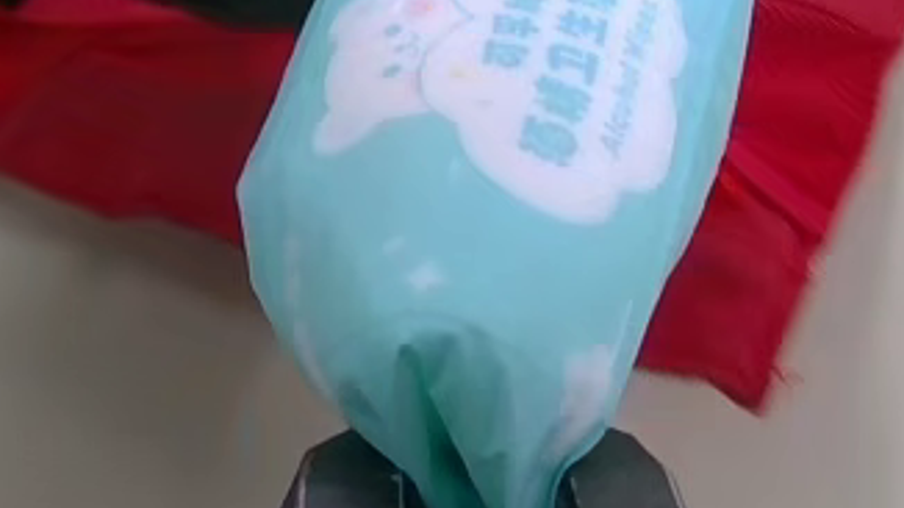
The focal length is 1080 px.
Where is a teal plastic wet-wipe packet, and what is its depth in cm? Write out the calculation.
Location: (519, 109)
Edges: (248, 159), (654, 318)
Size in pixels = √((654 − 248)² + (318 − 159)²) = 436 px
Physical size ≈ 3.9 cm
Depth = focal length × physical size / size in pixels = 1080 × 3.9 / 436 = 9.7 cm
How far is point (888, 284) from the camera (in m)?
0.231
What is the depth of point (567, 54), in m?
0.095
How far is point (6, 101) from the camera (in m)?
0.277
